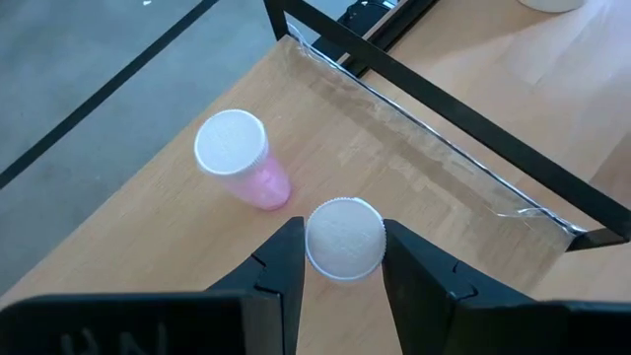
Input: Estimate how far from the lens the shelf at x=149, y=242 is.
[A] 4cm
[B] 17cm
[C] 8cm
Output: B
Input: camera to the pink bottle at x=239, y=160 distance pls
[A] 7cm
[B] 11cm
[C] 4cm
Output: B
Input: does the small bottle at x=344, y=237 sit closer to the lens than pixel x=410, y=157 does
[A] Yes
[B] No
Output: A
Input: Pixel x=560, y=134 or pixel x=71, y=224: which one is farther away from the camera?
[A] pixel x=560, y=134
[B] pixel x=71, y=224
Output: B
